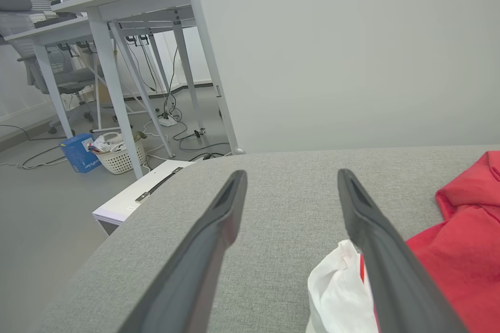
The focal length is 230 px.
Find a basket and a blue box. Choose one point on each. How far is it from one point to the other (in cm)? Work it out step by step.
Basket: at (115, 160), depth ≈ 122.5 cm
Blue box: at (83, 160), depth ≈ 132.0 cm
Gap in the image plane ≈ 26.9 cm
Depth gap = 132.0 − 122.5 = 9.5 cm
Straight-line distance = √(gap in the image plane² + depth gap²) = √(26.9² + 9.5²) = 28.5 cm
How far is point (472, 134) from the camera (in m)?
0.579
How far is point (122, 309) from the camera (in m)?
0.223
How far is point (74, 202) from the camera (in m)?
1.119
